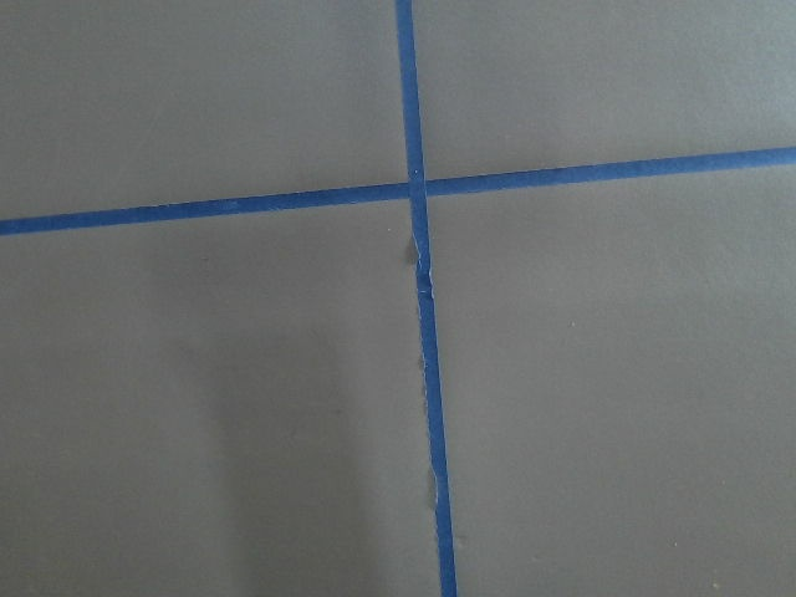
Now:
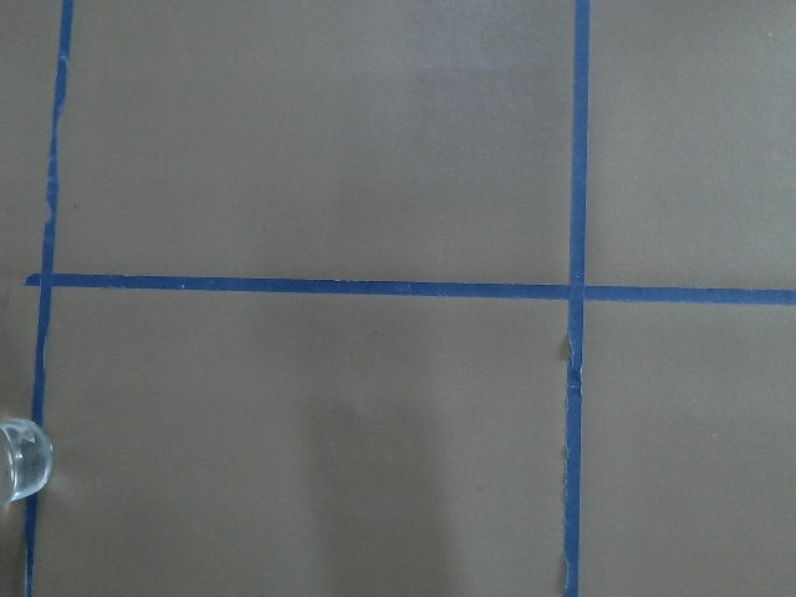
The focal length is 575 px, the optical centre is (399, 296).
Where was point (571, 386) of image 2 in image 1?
[421, 291]
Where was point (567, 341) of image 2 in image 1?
[413, 243]
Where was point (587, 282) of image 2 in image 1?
[428, 177]
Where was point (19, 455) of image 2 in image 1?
out of view
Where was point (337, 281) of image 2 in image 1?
[155, 207]
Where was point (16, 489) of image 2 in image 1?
out of view
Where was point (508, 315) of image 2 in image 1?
[346, 222]
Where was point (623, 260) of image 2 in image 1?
[463, 148]
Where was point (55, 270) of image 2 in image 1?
out of view
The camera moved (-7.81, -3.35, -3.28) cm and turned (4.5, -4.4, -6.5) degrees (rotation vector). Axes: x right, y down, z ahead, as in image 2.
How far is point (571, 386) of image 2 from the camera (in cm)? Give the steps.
In image 1: (421, 291)
Lens distortion: small
Corrected for the turn = (421, 291) rotated by (-4.5, 4.4, 6.5) degrees = (463, 341)
Shift in x = 463 - 571 = -108 px
Pixels from centre = 463 - 399 = 64 px
Depth = (focal length × move right - pixels from centre × move ahead) / shift = (575 × (-7.81) - 64 × (-3.28)) / (-108) = (-4490.75 - (-209.92)) / (-108) = -4280.83 / (-108) = 39.6 cm
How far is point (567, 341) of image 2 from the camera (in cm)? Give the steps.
In image 1: (413, 243)
Lens distortion: small
Corrected for the turn = (413, 243) rotated by (-4.5, 4.4, 6.5) degrees = (461, 293)
Shift in x = 461 - 567 = -106 px
Pixels from centre = 461 - 399 = 62 px
Depth = (focal length × move right - pixels from centre × move ahead) / shift = (575 × (-7.81) - 62 × (-3.28)) / (-106) = (-4490.75 - (-203.36)) / (-106) = -4287.39 / (-106) = 40.4 cm
